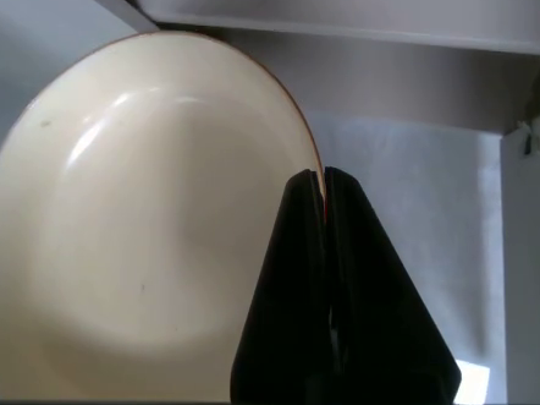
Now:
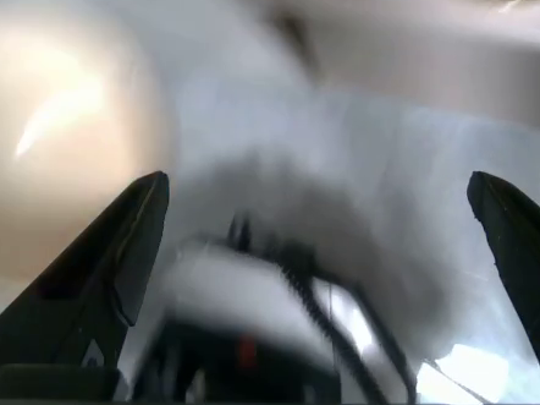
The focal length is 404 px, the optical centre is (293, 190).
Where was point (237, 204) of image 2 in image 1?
hidden
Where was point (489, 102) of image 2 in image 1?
[406, 105]
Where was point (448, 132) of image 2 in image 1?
[381, 139]
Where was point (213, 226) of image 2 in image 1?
hidden
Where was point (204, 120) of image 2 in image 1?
hidden
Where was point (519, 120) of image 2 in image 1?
[437, 120]
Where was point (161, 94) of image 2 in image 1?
hidden
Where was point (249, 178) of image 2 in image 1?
hidden
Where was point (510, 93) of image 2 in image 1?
[424, 96]
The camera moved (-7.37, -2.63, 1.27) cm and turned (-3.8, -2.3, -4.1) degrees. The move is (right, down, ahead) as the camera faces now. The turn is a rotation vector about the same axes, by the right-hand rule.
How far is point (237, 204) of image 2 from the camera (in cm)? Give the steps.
In image 1: hidden, so can't triangulate
Depth ≈ 79.3 cm
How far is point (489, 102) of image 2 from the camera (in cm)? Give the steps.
In image 1: (406, 105)
Lens distortion: small
Without the rotation = (406, 105) rotated by (3.8, 2.3, 4.1) degrees = (433, 85)
Disparity in x = 433 - 489 = -56 px
Pixels from centre = 433 - 293 = 140 px
Depth = (focal length × move right - pixels from centre × move ahead) / disparity = (404 × (-7.37) - 140 × 1.27) / (-56) = (-2977.48 - 177.8) / (-56) = -3155.28 / (-56) = 56.3 cm
